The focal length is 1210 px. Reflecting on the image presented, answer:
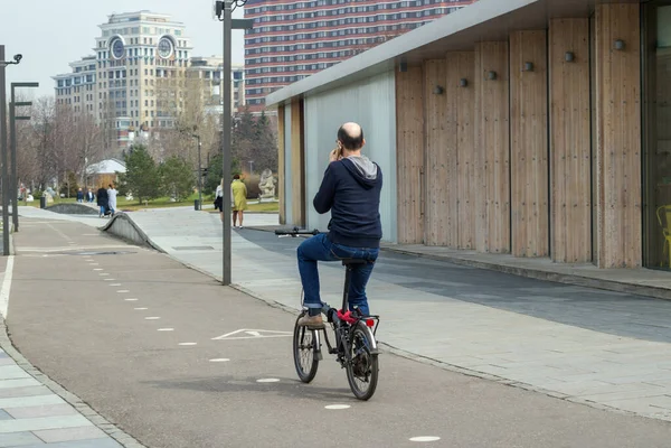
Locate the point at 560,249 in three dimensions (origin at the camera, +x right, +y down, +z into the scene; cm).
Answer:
(364, 41, 1959)

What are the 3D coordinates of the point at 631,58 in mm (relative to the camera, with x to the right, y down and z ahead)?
(4263, -2377, 17500)

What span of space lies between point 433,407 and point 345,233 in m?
1.26

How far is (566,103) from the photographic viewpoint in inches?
771

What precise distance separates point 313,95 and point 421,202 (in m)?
9.74

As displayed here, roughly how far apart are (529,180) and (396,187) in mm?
6490

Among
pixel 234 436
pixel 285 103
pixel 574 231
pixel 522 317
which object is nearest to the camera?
pixel 234 436

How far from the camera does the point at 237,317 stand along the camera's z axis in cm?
1358

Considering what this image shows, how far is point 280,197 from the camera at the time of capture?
41.5 meters

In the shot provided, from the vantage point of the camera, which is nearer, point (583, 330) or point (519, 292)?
point (583, 330)

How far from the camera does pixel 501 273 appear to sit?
62.4 feet

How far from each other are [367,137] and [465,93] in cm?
535

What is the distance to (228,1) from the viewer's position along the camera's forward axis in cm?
1844

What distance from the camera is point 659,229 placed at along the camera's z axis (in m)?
17.3

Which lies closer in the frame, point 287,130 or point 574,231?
point 574,231

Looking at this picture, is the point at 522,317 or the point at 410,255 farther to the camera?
the point at 410,255

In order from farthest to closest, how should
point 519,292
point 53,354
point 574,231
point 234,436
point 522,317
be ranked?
point 574,231 > point 519,292 > point 522,317 > point 53,354 > point 234,436

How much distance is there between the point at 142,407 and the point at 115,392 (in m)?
0.67

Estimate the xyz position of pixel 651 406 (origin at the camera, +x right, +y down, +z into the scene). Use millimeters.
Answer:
(1937, 1114, 7445)

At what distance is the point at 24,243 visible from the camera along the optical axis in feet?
118

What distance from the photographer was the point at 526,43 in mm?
21125

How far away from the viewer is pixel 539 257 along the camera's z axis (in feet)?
69.2

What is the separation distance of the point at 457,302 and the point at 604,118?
467 centimetres
